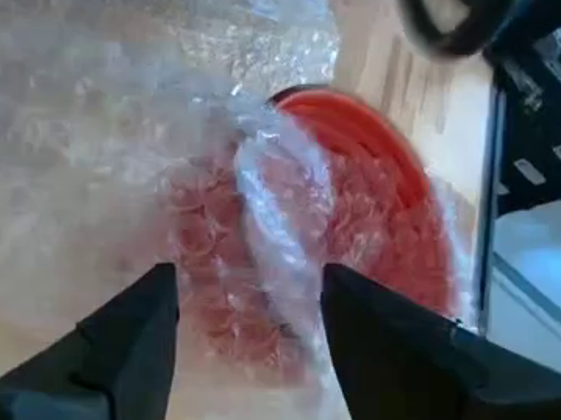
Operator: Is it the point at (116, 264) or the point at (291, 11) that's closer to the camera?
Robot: The point at (116, 264)
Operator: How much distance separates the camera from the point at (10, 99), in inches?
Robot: 7.3 in
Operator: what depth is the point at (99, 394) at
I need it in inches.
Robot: 2.1 in
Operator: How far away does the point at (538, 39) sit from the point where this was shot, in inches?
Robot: 20.5 in
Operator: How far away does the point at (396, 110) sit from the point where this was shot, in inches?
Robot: 13.8 in
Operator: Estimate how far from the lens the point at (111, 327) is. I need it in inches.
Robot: 2.8 in
